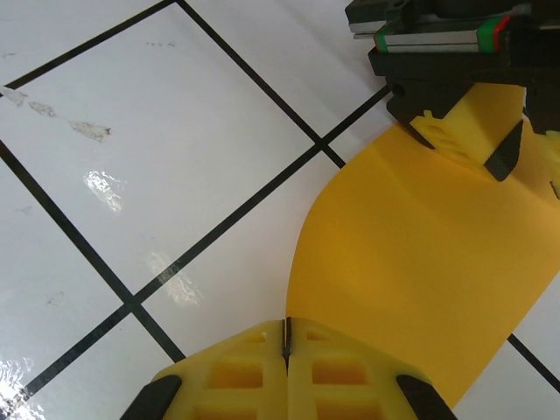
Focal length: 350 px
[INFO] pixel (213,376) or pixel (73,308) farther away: pixel (73,308)
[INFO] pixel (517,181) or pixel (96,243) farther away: pixel (517,181)
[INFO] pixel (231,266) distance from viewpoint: 0.133m
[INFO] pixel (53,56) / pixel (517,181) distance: 0.212m
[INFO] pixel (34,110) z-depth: 0.137m
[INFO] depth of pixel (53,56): 0.145m
